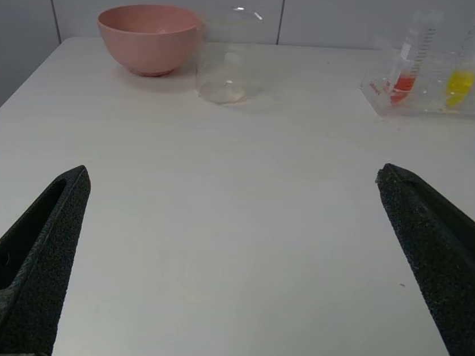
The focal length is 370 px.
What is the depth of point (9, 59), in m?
0.71
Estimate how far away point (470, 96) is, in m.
0.48
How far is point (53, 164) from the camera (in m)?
0.38
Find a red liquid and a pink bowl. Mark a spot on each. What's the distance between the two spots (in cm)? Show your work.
Red liquid: at (405, 82), depth ≈ 47.3 cm
Pink bowl: at (148, 35), depth ≈ 47.1 cm
Difference in the image plane ≈ 33.9 cm
Depth difference = 47.3 - 47.1 = 0.2 cm
Distance = sqrt(difference in the image plane^2 + depth difference^2) = sqrt(33.9^2 + 0.2^2) = 33.9 cm
